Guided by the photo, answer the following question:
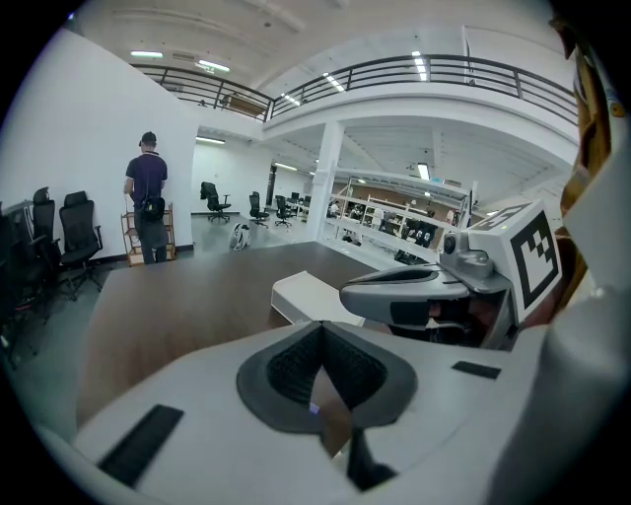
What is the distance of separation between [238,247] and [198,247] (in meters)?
0.74

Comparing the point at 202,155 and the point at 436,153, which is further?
the point at 202,155

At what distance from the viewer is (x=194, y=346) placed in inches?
9.71

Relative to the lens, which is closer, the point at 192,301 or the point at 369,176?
the point at 192,301

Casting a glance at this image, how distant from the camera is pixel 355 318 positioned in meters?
0.34

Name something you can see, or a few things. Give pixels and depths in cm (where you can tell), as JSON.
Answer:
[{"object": "box", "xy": [306, 293], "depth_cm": 41.4}, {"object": "person", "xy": [147, 192]}]

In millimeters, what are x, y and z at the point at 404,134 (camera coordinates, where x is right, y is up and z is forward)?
(1629, 2177, 2135)

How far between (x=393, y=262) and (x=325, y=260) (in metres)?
1.97

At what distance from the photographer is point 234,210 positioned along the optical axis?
15.772ft

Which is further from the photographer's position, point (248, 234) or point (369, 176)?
point (248, 234)

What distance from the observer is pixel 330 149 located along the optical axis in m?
2.13

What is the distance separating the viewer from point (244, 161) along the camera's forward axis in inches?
170.22

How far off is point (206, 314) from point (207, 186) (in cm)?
475.4

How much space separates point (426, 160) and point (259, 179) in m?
5.31

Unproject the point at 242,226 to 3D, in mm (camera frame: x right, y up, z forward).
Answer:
(-1337, 425, 2442)

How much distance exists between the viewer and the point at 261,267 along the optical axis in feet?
2.09

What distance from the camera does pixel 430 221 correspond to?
4.828ft

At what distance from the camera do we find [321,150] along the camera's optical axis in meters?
2.23
